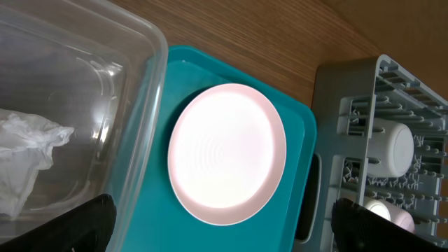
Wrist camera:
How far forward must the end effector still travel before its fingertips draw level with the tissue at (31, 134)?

About 7.6 centimetres.

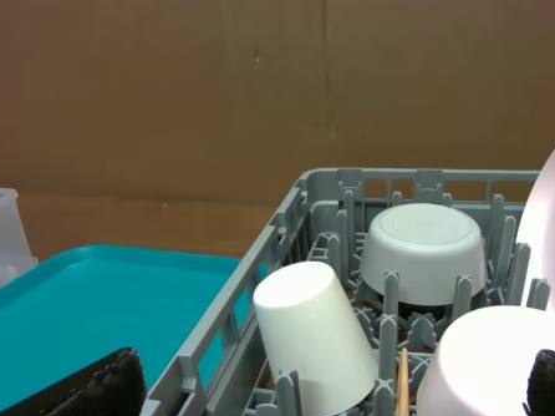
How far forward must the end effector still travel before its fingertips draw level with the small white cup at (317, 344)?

About 12.2 centimetres.

